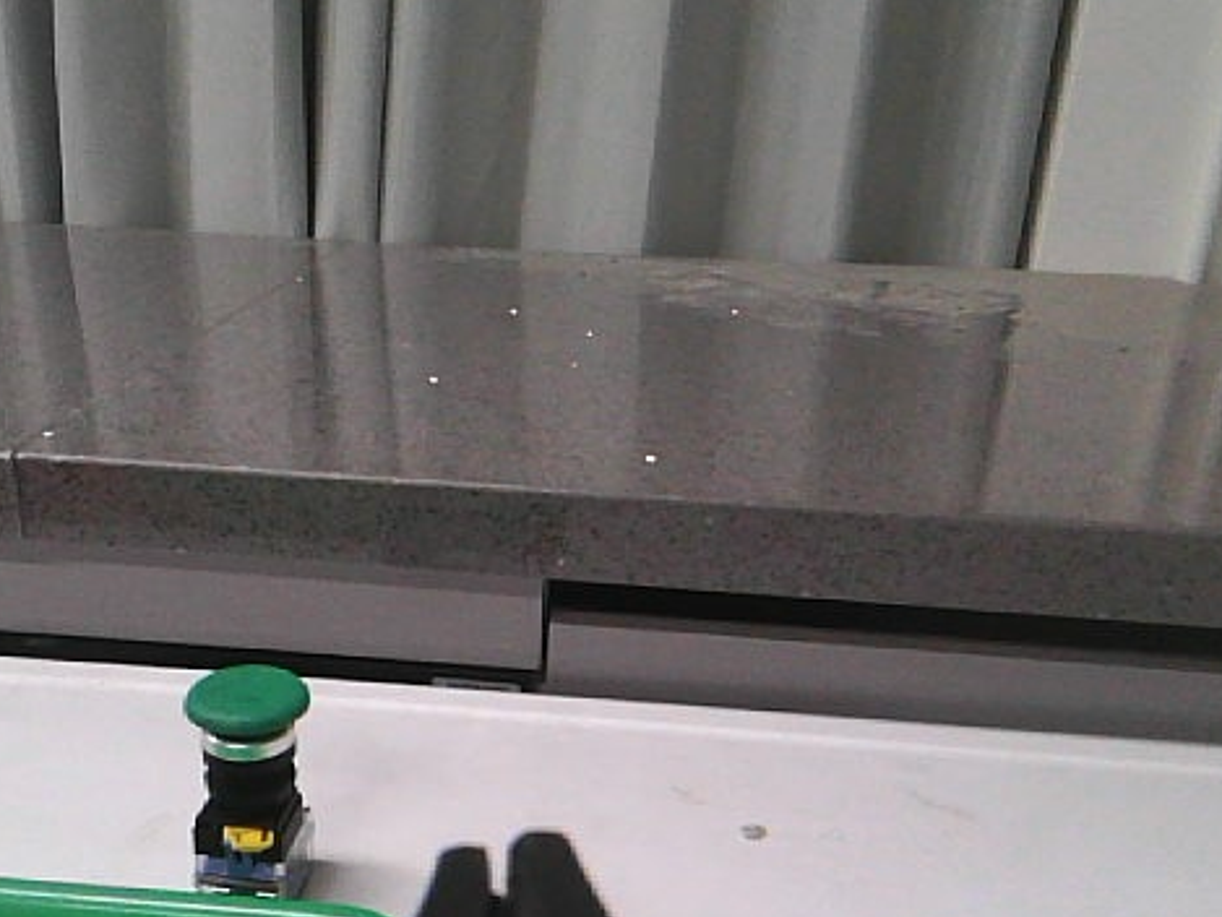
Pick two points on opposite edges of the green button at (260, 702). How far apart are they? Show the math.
Actual size ≈ 3.7 cm
Edges: (186, 702), (308, 702)
Apparent size = 308 - 186 = 122 px
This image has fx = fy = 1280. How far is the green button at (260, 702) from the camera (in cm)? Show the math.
Distance = focal length × actual size / apparent size = 1280 × 3.7 / 122 = 38.8 cm
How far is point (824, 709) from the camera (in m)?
0.558
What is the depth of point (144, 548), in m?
0.546
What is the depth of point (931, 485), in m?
0.535
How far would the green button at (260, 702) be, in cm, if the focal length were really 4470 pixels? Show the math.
Distance = focal length × actual size / apparent size = 4470 × 3.7 / 122 = 135.6 cm
